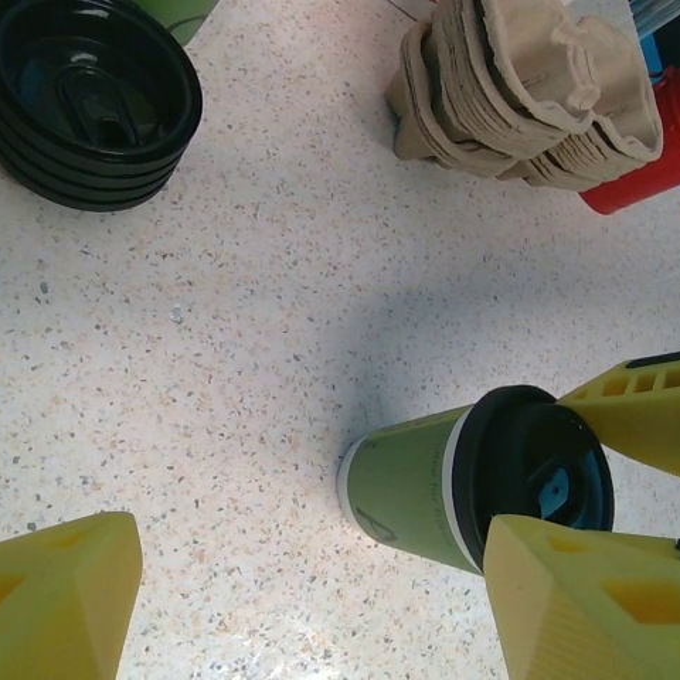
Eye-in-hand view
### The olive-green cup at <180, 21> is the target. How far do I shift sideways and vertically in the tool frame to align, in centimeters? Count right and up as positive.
-7, 9

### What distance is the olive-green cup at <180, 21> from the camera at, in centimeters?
27

